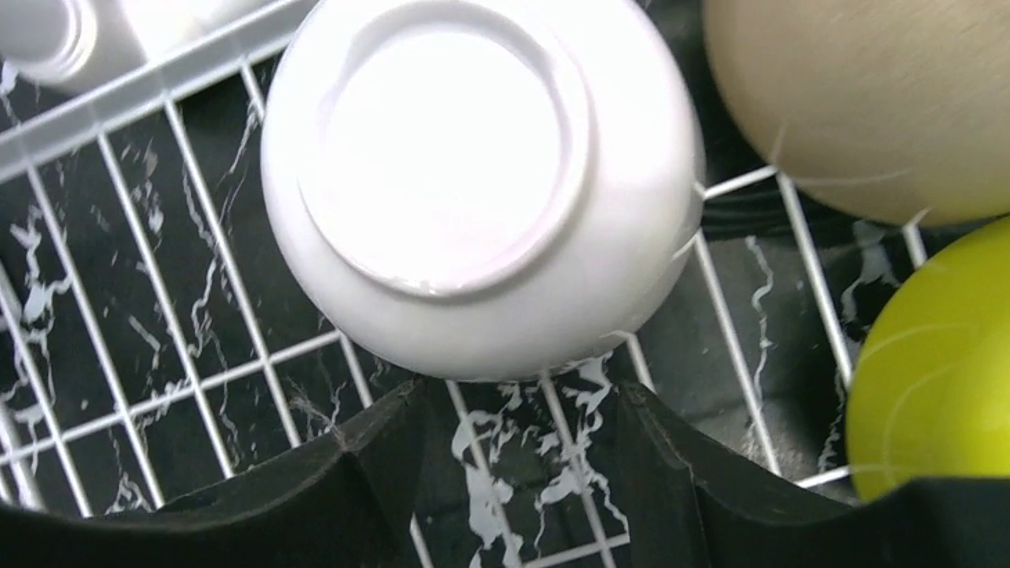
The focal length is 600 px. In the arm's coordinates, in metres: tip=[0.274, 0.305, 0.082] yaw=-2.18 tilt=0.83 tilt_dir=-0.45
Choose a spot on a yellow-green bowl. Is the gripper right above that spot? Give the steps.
Yellow-green bowl: at (995, 389)
Where the gripper would land: (556, 365)
Error right in the image ~ 0.101 m
Error up in the image ~ 0.006 m (measured parallel to the ground, though from here the point appears below the landing spot)
Image right, in the arm's axes = (cos(yaw), sin(yaw)) = (cos(-2.18), sin(-2.18)) = (-0.572, -0.820)
Image up, in the arm's axes = (-sin(yaw), cos(yaw)) = (0.820, -0.572)
Move = error right * image right + error up * image up = 0.101 * (-0.572, -0.820) + 0.006 * (0.820, -0.572) = (-0.053, -0.086) m
Target = tip + move = (0.274, 0.305) + (-0.053, -0.086) = (0.221, 0.219) m
Length of the move = sqrt((-0.053)**2 + (-0.086)**2) = 0.101 m
Lined up (within 0.02 m)? 0.101 >= 0.02, so no
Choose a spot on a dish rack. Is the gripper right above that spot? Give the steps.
Dish rack: at (17, 155)
Where the gripper would land: (556, 365)
Error right in the image ~ -0.159 m
Error up in the image ~ 0.069 m
Image right, in the arm's axes = (cos(yaw), sin(yaw)) = (cos(-2.18), sin(-2.18)) = (-0.572, -0.820)
Image up, in the arm's axes = (-sin(yaw), cos(yaw)) = (0.820, -0.572)
Move = error right * image right + error up * image up = -0.159 * (-0.572, -0.820) + 0.069 * (0.820, -0.572) = (0.148, 0.091) m
Target = tip + move = (0.274, 0.305) + (0.148, 0.091) = (0.422, 0.396) m
Length of the move = sqrt(0.148**2 + 0.091**2) = 0.174 m
Lined up (within 0.02 m)? 0.174 >= 0.02, so no
